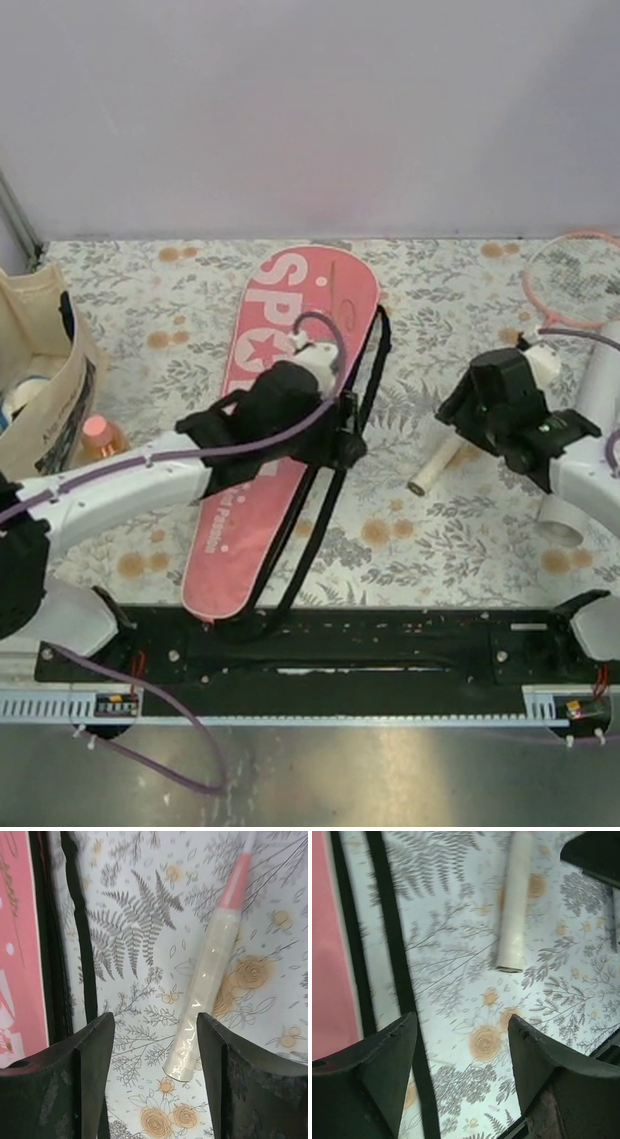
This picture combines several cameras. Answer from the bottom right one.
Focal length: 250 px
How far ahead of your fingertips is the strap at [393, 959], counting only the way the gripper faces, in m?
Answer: ~0.103 m
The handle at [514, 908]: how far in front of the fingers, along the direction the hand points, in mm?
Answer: ~168 mm
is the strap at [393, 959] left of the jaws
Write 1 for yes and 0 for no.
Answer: 1
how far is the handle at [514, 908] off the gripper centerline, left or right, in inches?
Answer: Right 2.3 in
